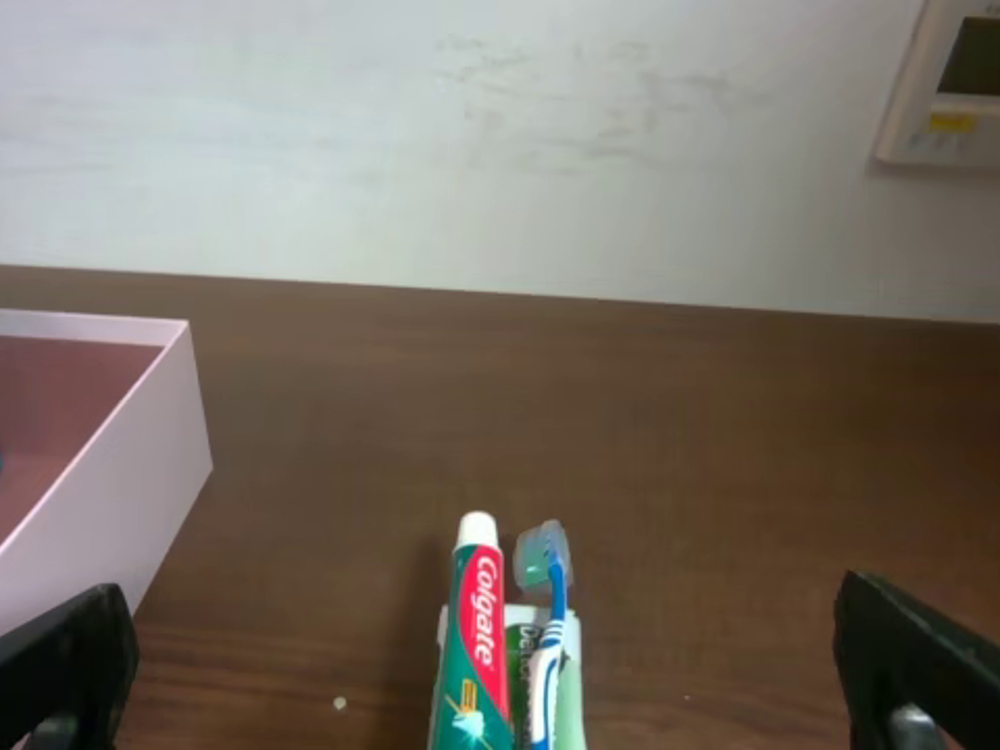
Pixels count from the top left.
<question>Please give the horizontal and the vertical move that line up the jaws with the toothpaste tube seen at [471, 701].
a. right: 0.2 in, up: 4.5 in b. right: 0.2 in, down: 4.5 in</question>
<answer>b.</answer>
<question>By how much should the gripper move forward to bring its tips level with the toothpaste tube seen at [471, 701]?
a. 5.9 in b. 3.2 in</question>
<answer>b.</answer>
